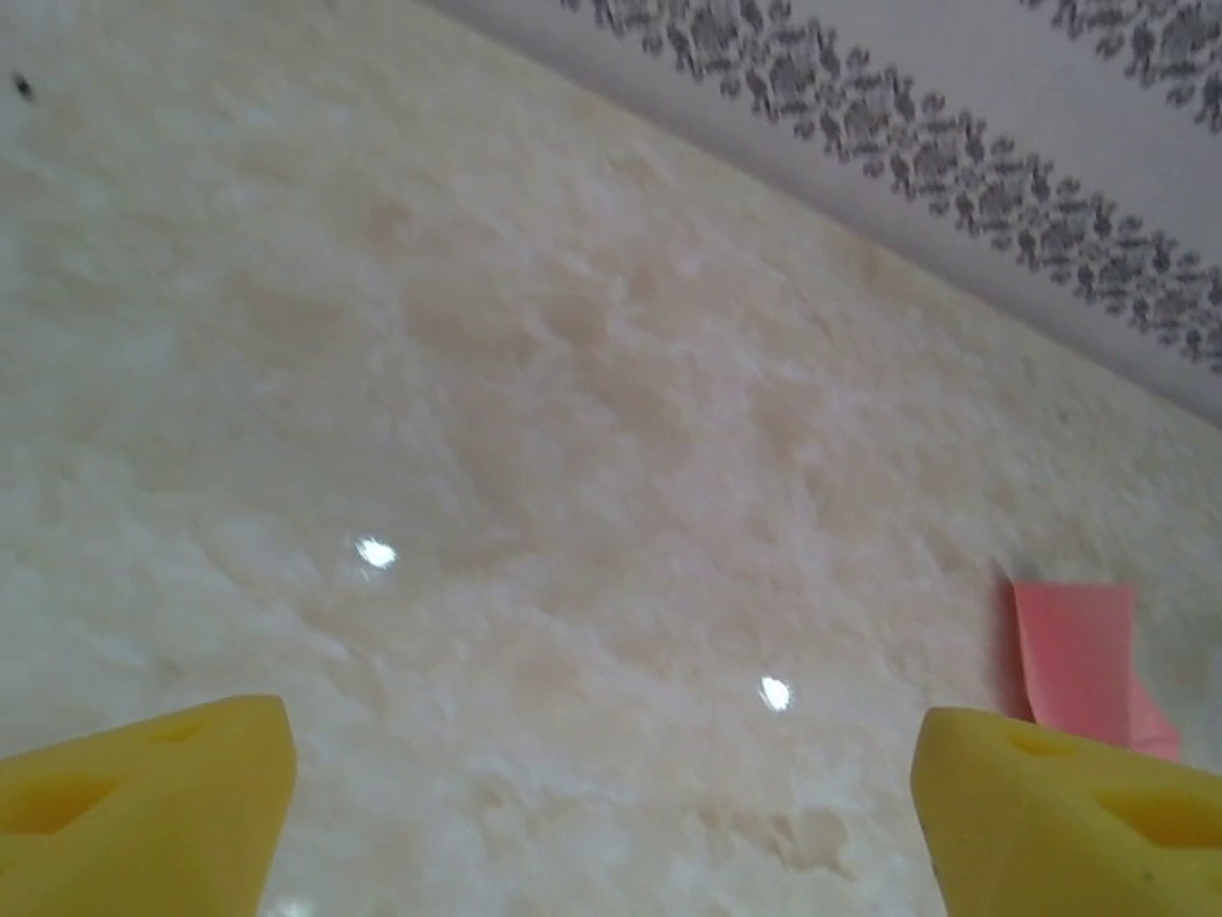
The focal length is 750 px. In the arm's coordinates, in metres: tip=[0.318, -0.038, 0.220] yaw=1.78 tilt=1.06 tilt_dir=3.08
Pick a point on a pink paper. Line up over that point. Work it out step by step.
Pink paper: at (1075, 629)
Where the gripper would land: (333, 850)
Offset right in the image ≈ 0.365 m
Offset up in the image ≈ 0.120 m
Image right, in the arm's axes = (cos(yaw), sin(yaw)) = (cos(1.78), sin(1.78)) = (-0.208, 0.978)
Image up, in the arm's axes = (-sin(yaw), cos(yaw)) = (-0.978, -0.208)
Move = offset right × image right + offset up × image up = 0.365 × (-0.208, 0.978) + 0.120 × (-0.978, -0.208) = (-0.193, 0.332) m
Target = tip + move = (0.318, -0.038) + (-0.193, 0.332) = (0.125, 0.294) m
Length of the move = √((-0.193)² + 0.332²) = 0.384 m
Already lined up (within 0.02 m)? 0.384 ≥ 0.02, so no
